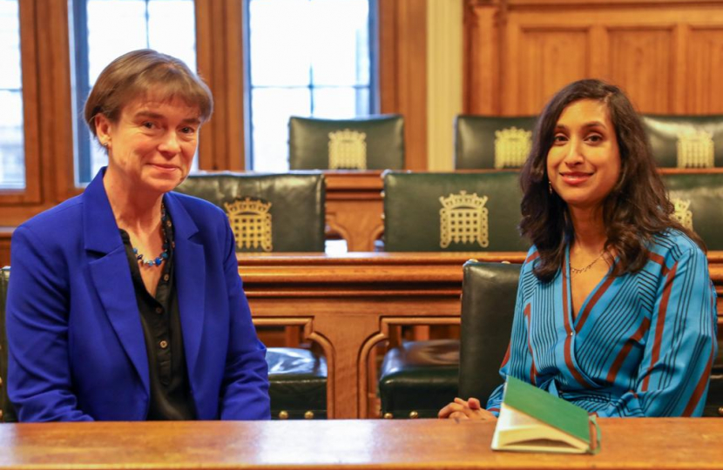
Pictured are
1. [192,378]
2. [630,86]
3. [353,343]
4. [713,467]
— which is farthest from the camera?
[630,86]

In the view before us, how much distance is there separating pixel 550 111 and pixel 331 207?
264 cm

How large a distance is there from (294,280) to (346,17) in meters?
4.49

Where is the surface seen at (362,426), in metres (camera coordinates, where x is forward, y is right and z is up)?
(1.24, 0.00, -0.27)

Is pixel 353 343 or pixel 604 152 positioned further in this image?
pixel 353 343

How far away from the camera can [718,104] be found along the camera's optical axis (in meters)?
6.09

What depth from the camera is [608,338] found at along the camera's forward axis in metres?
1.59

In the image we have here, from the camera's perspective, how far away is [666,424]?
4.03ft

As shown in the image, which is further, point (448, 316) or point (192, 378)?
point (448, 316)

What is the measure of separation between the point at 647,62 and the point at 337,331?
15.2 feet

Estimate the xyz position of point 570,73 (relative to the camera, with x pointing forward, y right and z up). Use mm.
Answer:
(6125, 1441, 1116)

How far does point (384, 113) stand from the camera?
6188 millimetres

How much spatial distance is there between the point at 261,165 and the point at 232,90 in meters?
0.58

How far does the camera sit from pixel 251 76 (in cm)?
636

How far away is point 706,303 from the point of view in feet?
5.13

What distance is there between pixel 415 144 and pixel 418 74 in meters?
0.49

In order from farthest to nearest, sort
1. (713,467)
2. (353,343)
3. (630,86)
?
(630,86), (353,343), (713,467)

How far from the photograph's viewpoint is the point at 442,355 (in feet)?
8.05

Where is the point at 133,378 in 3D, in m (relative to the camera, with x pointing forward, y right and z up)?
(1.56, -0.40, -0.25)

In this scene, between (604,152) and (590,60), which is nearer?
(604,152)

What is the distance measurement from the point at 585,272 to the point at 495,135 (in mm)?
3107

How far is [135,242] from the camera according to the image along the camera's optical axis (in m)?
1.67

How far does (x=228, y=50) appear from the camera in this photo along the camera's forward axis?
6.18 metres
